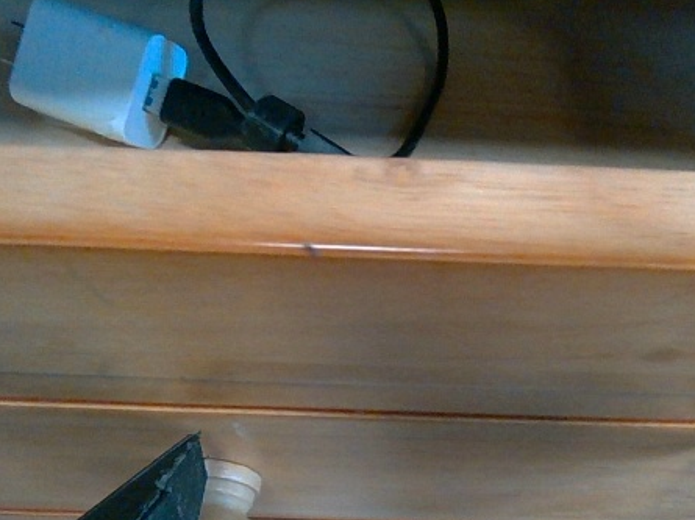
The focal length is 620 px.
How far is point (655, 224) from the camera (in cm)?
6.7
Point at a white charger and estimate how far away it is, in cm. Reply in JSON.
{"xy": [88, 67], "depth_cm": 20.4}
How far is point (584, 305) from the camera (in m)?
0.071
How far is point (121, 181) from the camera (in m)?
0.067
